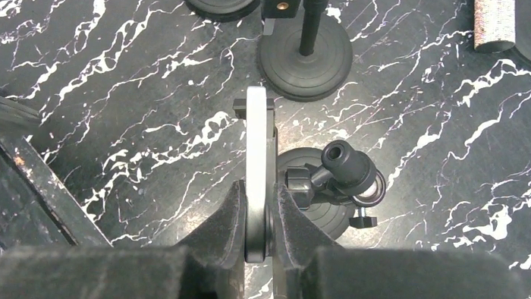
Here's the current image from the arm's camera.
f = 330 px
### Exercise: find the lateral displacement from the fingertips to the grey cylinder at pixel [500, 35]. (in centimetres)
Roughly 26.4 cm right.

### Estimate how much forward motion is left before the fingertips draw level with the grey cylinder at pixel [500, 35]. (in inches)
Around 9.8 in forward.

